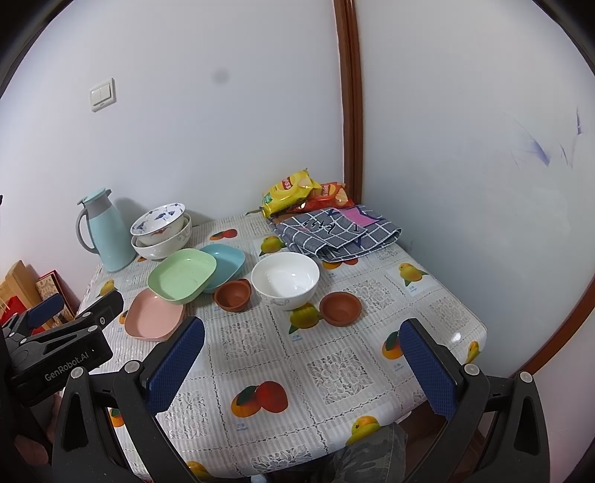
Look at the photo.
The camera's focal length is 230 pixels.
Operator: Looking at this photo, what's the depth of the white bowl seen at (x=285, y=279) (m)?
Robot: Roughly 0.462m.
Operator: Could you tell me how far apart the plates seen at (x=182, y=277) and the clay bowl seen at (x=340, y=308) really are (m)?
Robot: The distance is about 0.330m.
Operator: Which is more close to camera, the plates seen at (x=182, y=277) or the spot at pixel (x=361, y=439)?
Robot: The spot at pixel (x=361, y=439) is the nearer one.
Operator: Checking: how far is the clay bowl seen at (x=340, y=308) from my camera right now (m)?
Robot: 0.392m or so.
